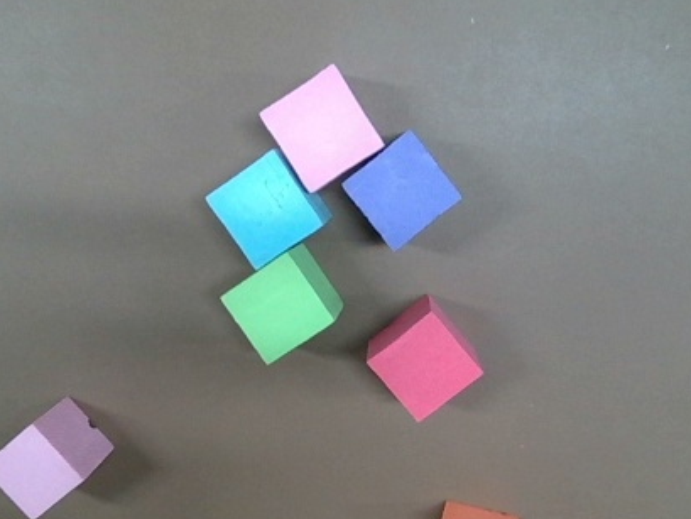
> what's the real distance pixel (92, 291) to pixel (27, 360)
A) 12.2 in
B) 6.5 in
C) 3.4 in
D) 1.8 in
C)
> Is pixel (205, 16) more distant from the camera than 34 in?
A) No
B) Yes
A)
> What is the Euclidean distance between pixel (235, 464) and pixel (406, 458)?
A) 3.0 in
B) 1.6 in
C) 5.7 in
C)
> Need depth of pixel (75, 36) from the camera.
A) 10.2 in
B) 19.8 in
B)
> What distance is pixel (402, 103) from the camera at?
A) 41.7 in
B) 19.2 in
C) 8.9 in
B)
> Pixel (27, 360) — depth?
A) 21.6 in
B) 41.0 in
A)
